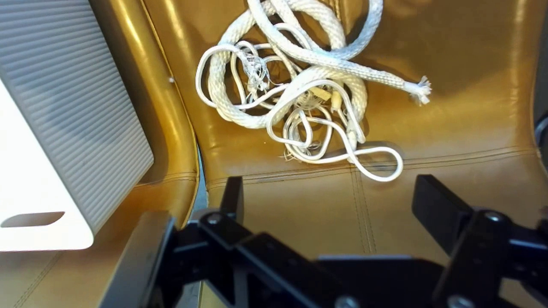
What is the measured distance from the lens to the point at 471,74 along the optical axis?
1.212 feet

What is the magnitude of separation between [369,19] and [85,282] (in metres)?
0.441

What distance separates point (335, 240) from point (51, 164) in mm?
300

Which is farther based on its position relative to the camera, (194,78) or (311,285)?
(194,78)

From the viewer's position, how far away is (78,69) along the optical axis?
34.1 cm

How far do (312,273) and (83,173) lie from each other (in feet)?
1.078

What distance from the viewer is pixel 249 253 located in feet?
0.295

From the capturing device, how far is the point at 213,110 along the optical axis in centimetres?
43.2

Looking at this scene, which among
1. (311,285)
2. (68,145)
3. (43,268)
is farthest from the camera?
(43,268)

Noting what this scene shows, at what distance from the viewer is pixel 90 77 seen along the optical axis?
35.8cm

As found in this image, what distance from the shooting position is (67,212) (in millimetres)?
321

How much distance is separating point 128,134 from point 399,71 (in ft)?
1.161

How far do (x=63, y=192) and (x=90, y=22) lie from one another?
0.661 feet

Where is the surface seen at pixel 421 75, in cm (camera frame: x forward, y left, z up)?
(37.9, -17.8, 9.5)

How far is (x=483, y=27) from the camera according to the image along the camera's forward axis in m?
0.345

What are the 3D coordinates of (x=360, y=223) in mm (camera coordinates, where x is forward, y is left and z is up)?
(377, -104, -84)

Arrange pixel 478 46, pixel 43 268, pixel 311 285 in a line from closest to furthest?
pixel 311 285
pixel 478 46
pixel 43 268

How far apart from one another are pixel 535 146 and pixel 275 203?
32.1 centimetres

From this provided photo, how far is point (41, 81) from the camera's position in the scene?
0.294 metres

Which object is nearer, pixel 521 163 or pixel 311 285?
pixel 311 285

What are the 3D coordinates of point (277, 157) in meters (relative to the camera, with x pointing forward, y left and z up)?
(0.443, -0.005, -0.004)

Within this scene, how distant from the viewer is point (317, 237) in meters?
0.367
